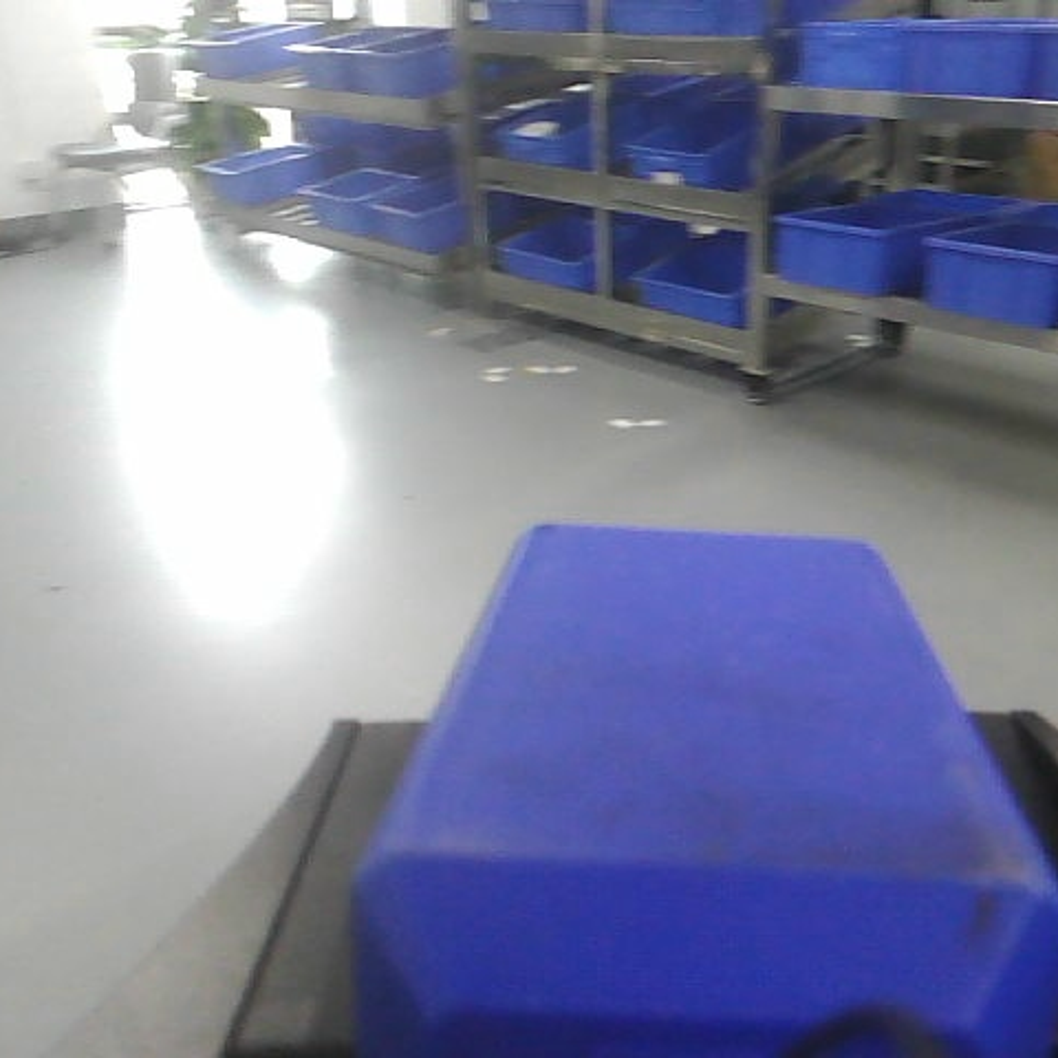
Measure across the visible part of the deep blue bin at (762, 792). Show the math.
True size ≈ 4.7 cm
Opposite edges: (395, 792), (1010, 792)
Size in pixels = 1010 − 395 = 615 px
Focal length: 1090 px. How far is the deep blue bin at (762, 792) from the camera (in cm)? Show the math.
Depth = focal length × true size ÷ size in pixels = 1090 × 4.7 ÷ 615 = 8.3 cm
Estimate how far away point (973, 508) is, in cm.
243.2
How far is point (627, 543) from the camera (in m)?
0.127
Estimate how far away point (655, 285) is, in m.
2.909
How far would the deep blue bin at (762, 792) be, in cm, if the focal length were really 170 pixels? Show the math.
Depth = focal length × true size ÷ size in pixels = 170 × 4.7 ÷ 615 = 1.3 cm
